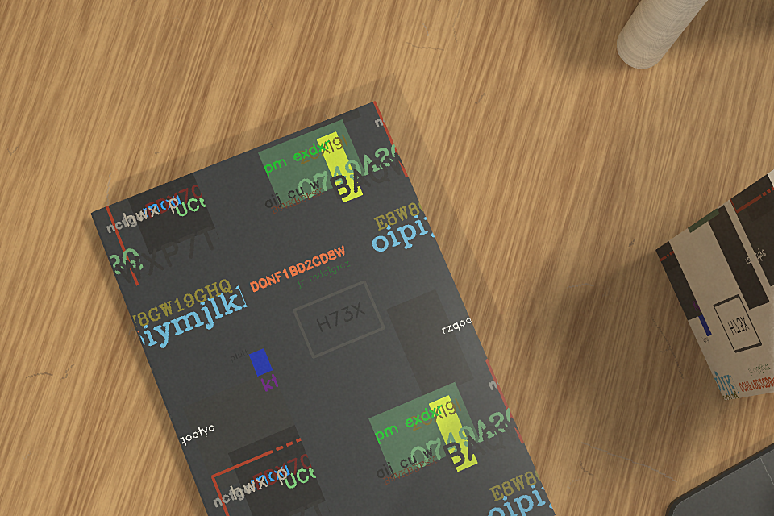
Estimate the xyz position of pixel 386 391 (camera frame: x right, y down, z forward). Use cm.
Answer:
(0.0, 6.2, 53.5)

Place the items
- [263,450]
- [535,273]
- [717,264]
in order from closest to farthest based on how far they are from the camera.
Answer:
[717,264] < [263,450] < [535,273]

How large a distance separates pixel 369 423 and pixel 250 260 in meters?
0.094

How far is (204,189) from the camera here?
54.8 cm

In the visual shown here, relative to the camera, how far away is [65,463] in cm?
53.7

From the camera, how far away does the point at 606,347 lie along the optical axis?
1.826ft

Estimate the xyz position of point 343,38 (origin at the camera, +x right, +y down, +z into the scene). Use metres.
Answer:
(-0.022, -0.110, 0.579)

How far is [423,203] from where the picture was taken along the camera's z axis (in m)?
0.566

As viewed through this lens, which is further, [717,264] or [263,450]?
[263,450]

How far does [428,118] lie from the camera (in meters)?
0.573

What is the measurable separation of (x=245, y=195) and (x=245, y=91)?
0.058 meters

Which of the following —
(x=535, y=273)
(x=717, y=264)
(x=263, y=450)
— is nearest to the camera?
(x=717, y=264)

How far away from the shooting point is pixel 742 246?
0.463 metres

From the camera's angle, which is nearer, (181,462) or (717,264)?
(717,264)

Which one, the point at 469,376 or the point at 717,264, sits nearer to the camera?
the point at 717,264

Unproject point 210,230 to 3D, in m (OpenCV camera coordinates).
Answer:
(-0.083, -0.013, 0.545)

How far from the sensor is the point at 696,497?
1.764 feet

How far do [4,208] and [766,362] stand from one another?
0.356m

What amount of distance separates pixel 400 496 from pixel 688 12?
251mm

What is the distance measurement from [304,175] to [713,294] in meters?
0.196

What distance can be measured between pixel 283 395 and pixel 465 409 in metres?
0.084

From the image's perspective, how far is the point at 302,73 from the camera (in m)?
0.575

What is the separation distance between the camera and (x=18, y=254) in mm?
553
